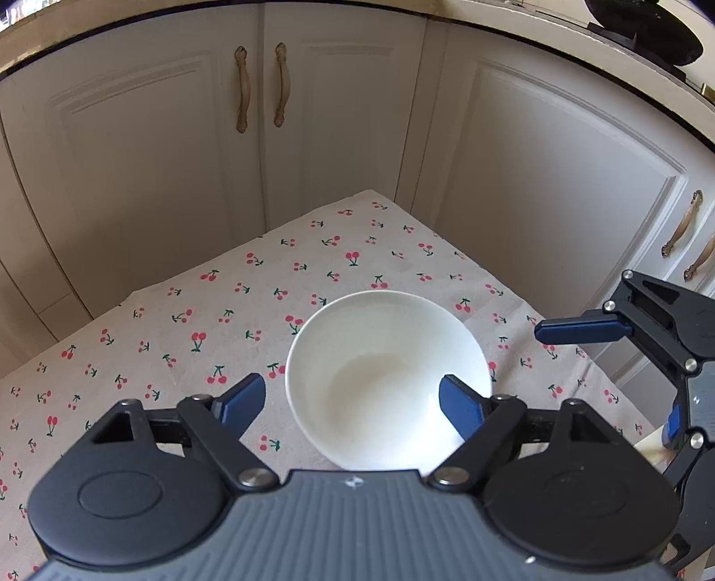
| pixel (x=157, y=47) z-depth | 27 centimeters |
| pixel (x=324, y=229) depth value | 32 centimeters |
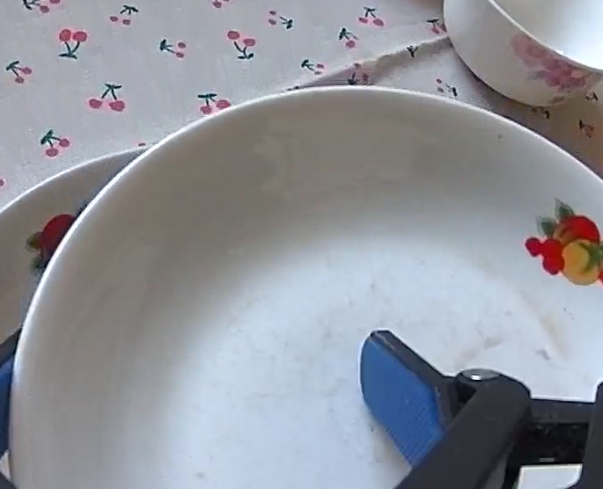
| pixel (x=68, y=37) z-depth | 26 centimeters |
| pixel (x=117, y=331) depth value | 14 centimeters |
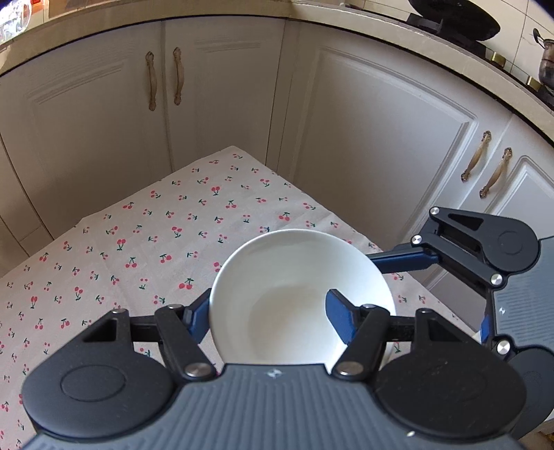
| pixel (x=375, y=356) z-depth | 7 centimeters |
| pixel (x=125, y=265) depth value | 27 centimeters |
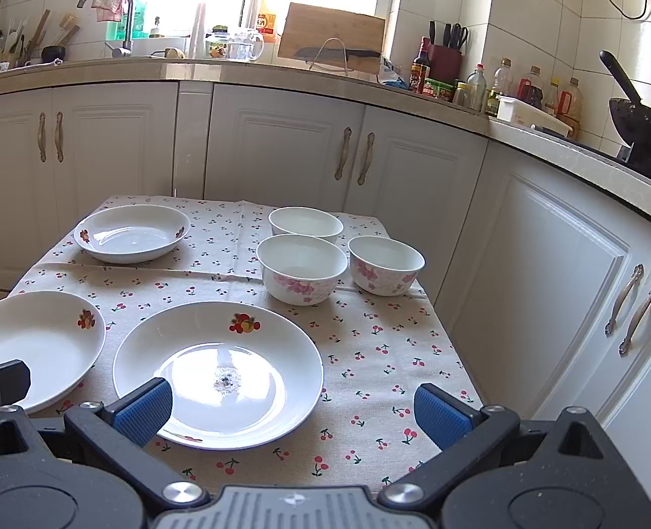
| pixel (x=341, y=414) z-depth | 32 centimeters |
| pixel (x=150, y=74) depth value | 75 centimeters |
